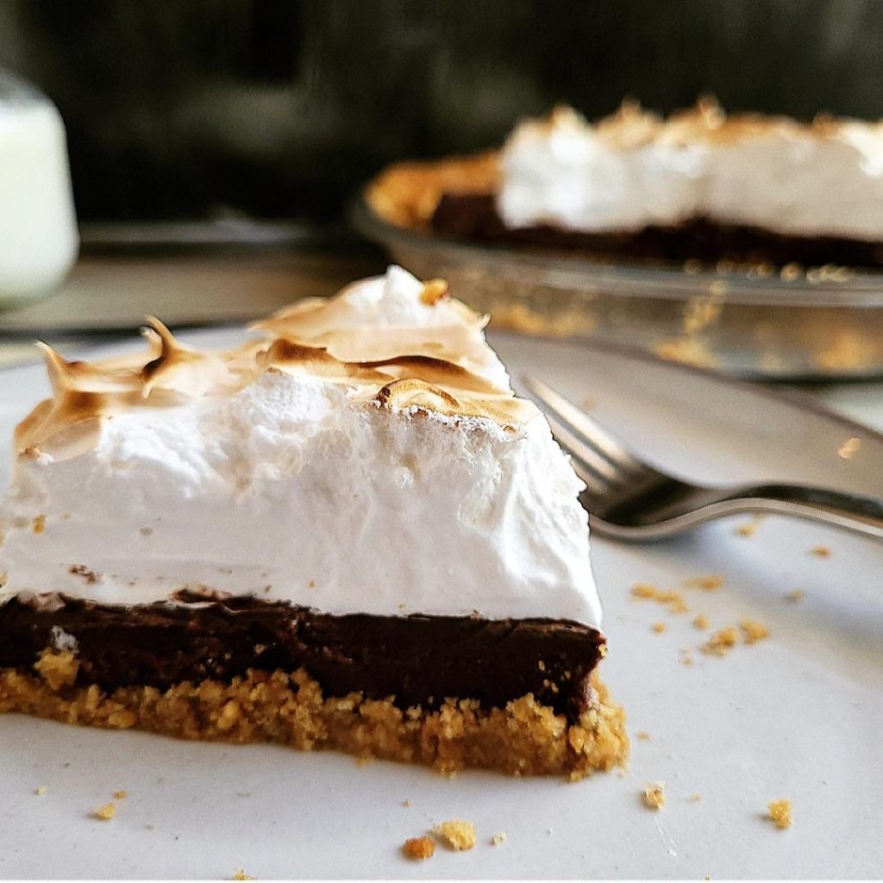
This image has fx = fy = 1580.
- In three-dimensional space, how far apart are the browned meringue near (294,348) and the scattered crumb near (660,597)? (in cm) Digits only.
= 6.3
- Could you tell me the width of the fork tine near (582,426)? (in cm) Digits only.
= 0.4
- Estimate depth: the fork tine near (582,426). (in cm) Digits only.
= 25.3
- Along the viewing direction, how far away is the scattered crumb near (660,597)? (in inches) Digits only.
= 8.8
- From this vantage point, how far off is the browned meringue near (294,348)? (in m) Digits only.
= 0.211
